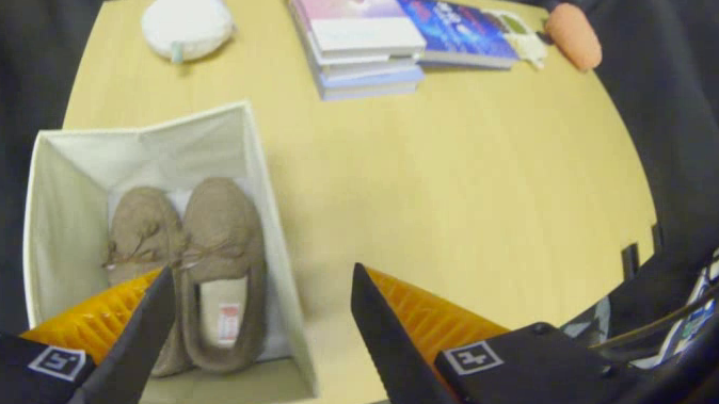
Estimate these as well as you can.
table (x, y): column 465, row 177
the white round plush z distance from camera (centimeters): 36.5
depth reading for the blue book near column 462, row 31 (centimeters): 53.9
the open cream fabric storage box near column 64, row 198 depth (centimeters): 23.3
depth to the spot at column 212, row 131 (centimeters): 26.3
